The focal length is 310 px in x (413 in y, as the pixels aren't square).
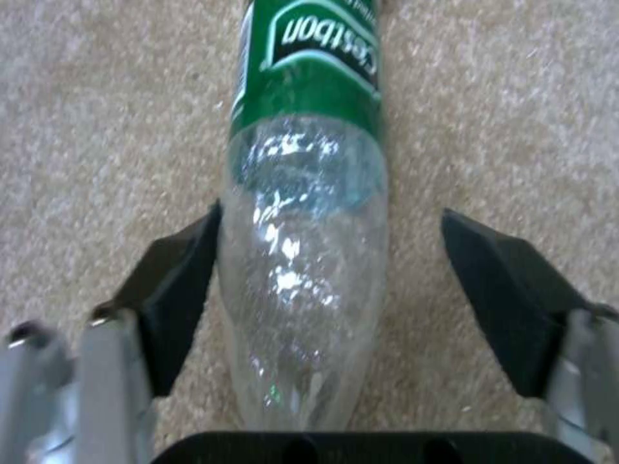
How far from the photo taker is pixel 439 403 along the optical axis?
0.114 metres

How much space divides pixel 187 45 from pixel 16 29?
0.099 metres

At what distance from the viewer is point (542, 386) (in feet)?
0.274

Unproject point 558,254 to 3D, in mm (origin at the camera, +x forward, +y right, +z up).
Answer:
(127, 102, -6)

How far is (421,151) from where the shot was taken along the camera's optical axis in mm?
144

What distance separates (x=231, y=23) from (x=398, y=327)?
0.485 ft

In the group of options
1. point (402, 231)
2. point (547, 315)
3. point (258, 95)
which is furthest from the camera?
point (402, 231)

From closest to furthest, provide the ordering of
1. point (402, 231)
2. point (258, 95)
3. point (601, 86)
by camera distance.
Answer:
point (258, 95), point (402, 231), point (601, 86)

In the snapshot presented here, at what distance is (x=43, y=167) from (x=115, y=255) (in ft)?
0.179

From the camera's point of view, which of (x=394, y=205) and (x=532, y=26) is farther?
(x=532, y=26)

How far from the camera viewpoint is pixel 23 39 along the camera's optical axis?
0.171 meters

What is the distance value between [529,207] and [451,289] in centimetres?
4.6

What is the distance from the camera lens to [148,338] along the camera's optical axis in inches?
3.04

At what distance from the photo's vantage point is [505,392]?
0.116m

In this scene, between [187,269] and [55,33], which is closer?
[187,269]

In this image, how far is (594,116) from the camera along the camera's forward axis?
149 mm

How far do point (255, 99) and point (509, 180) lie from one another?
0.112m

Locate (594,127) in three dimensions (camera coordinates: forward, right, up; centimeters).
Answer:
(14.7, 13.5, 3.9)

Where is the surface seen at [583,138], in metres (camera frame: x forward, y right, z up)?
(0.145, 0.128, 0.034)

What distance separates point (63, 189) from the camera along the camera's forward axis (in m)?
0.140

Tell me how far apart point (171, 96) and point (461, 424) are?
167 mm

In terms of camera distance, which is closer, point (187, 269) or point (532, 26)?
point (187, 269)

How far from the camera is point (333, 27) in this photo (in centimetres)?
11.4
